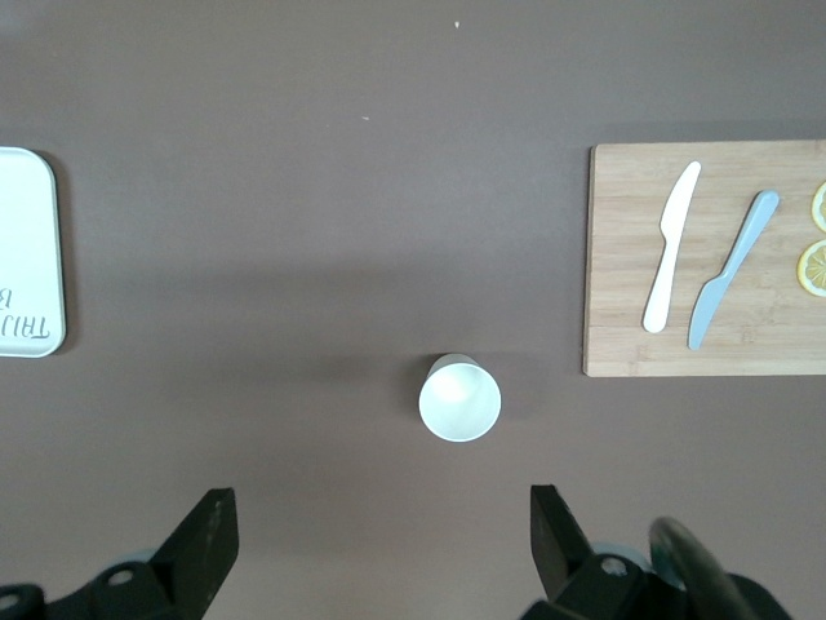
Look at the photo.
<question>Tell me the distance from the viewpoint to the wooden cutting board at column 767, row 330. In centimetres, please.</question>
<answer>It's about 51.9cm away.</answer>
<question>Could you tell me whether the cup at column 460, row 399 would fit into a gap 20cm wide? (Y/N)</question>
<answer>Y</answer>
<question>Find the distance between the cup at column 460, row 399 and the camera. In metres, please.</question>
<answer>Close to 0.529m.</answer>
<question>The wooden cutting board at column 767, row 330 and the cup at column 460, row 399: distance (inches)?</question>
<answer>13.0in</answer>
